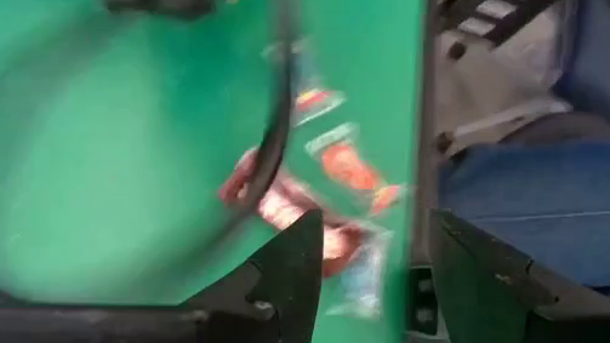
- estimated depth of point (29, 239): 23.2 cm
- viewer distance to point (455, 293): 8.2 cm
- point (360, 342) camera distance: 25.9 cm
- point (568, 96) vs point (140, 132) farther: Point (568, 96)
